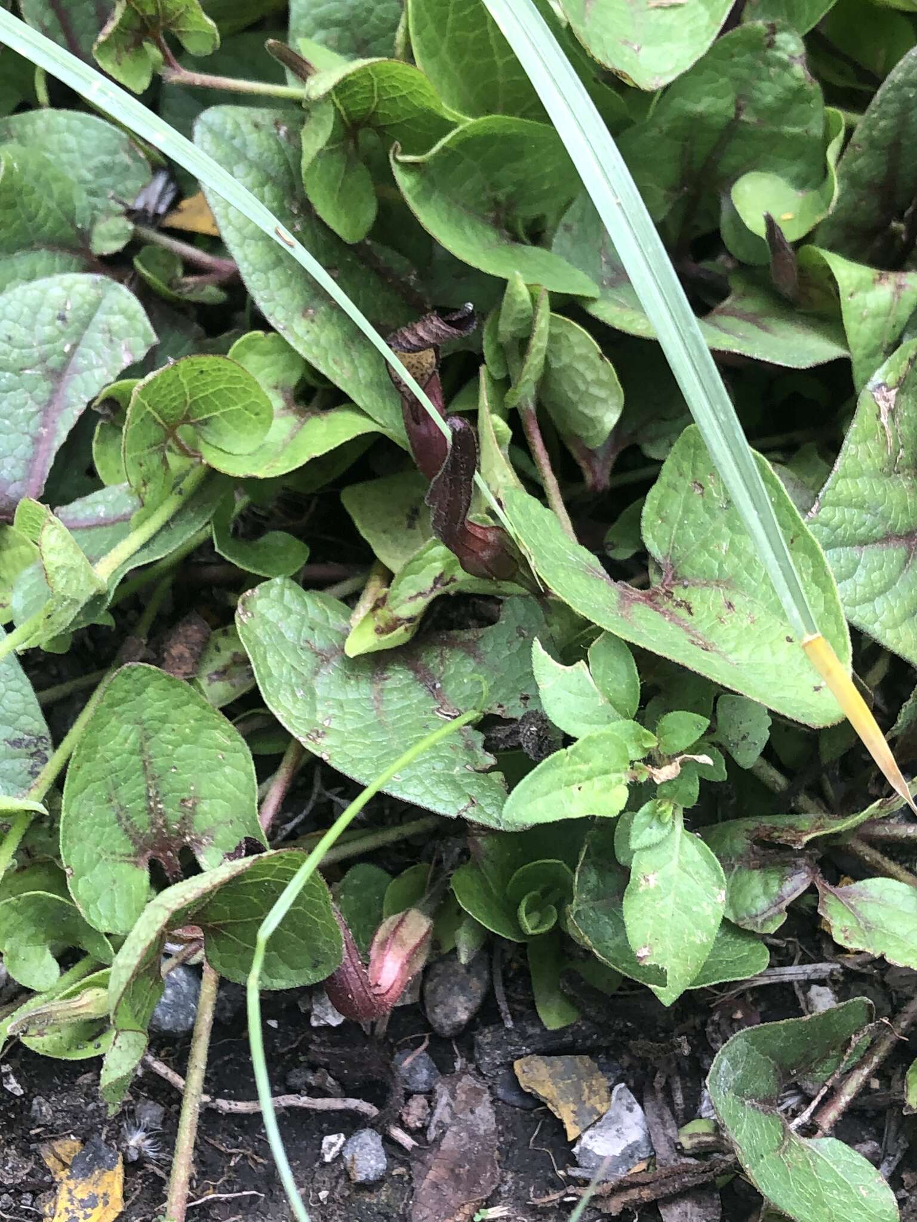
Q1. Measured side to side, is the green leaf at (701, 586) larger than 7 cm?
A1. no

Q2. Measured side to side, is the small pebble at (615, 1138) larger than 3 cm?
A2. no

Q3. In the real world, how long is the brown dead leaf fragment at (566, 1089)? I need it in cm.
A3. 1.9 cm

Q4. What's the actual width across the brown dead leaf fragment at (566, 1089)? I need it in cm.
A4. 1.2 cm

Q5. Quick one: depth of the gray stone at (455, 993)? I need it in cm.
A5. 26.8 cm

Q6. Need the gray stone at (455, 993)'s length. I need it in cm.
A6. 1.8 cm

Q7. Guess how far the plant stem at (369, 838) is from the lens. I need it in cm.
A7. 27.2 cm

